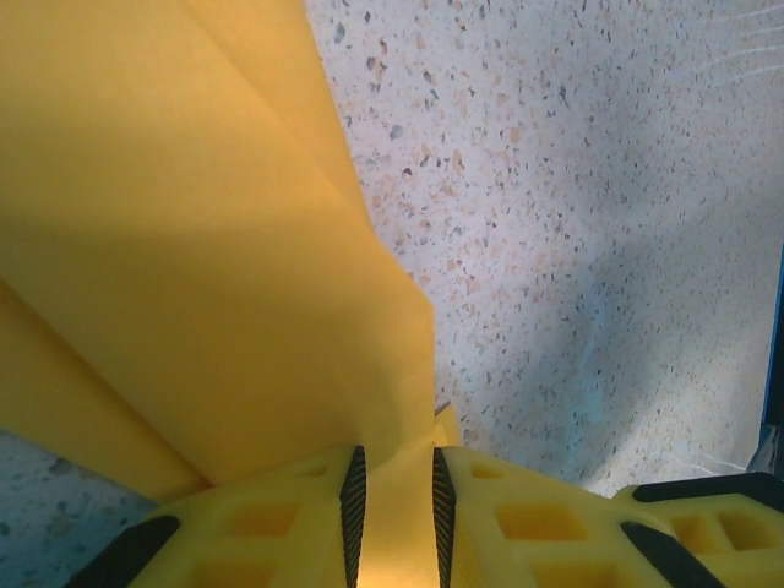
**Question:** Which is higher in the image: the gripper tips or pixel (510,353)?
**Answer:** pixel (510,353)

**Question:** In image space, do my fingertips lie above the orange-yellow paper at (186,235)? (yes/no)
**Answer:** no

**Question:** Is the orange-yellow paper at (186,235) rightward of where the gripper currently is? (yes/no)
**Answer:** no

